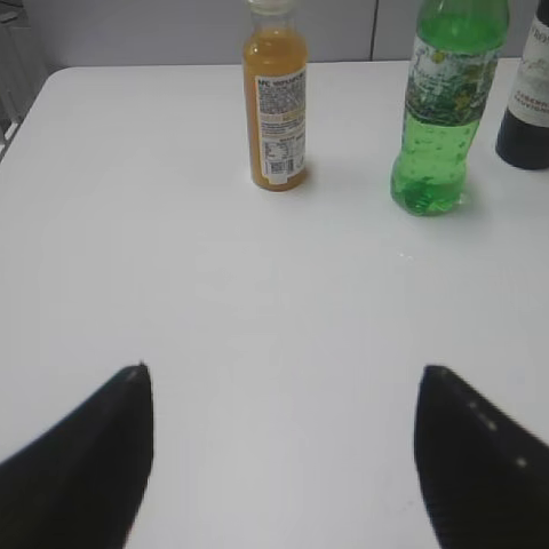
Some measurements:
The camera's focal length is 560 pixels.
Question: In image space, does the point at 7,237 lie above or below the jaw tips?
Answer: above

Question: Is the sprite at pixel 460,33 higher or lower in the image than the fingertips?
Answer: higher

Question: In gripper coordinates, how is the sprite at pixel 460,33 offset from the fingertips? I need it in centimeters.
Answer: 11.9 right, 8.0 up, 29.9 forward

